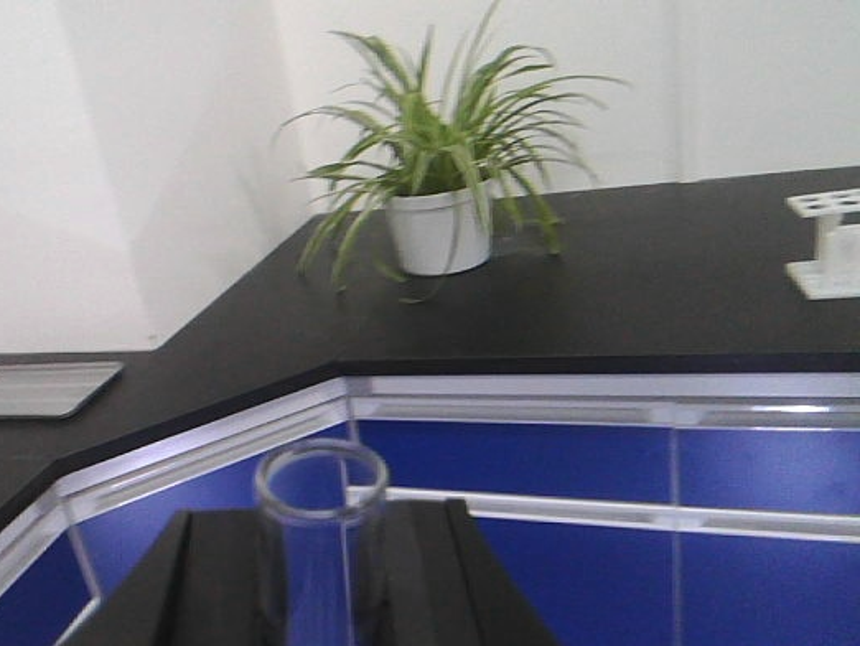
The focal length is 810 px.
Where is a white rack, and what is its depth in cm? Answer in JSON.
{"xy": [832, 276], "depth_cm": 95.3}
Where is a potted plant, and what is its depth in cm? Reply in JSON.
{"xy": [429, 160], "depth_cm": 115.3}
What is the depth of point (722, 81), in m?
1.397
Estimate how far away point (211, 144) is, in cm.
131.4
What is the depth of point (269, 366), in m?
1.031
